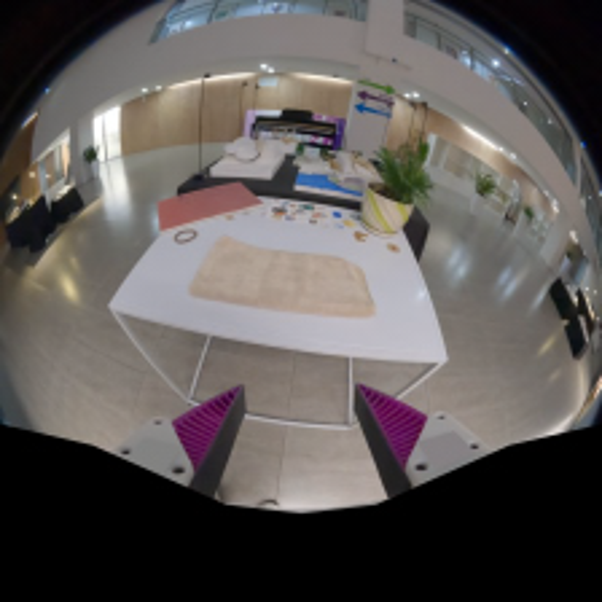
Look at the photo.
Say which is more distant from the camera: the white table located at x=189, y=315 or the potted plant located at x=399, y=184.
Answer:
potted plant
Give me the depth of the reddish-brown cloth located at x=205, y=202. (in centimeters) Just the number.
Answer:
76.4
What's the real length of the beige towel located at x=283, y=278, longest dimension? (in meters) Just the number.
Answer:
0.391
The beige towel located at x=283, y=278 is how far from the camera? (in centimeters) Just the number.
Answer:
52.5
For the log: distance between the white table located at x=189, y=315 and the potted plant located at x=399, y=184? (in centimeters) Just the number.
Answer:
66.8
